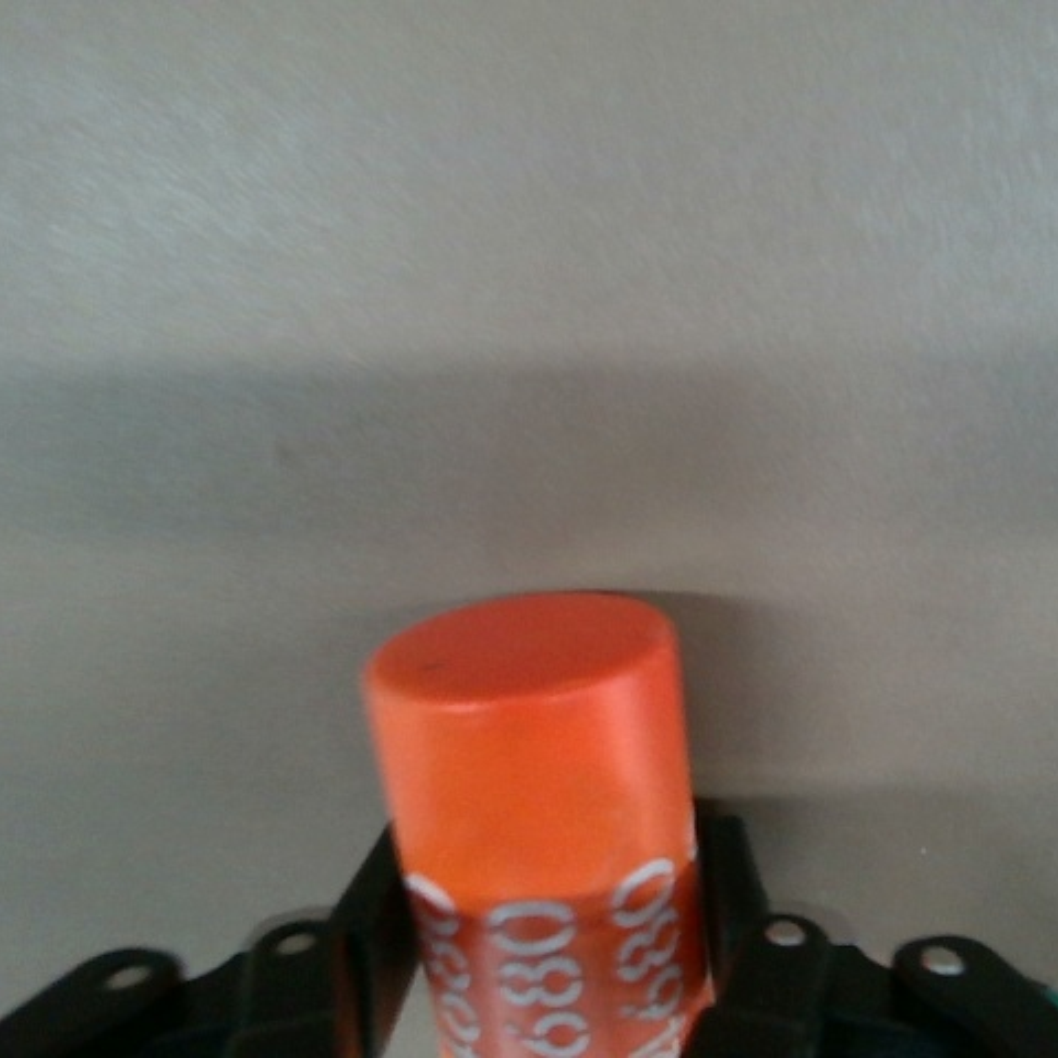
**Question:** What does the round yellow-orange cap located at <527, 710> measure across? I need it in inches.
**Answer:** 1.8 in

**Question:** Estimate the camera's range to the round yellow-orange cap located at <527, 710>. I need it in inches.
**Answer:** 4.5 in

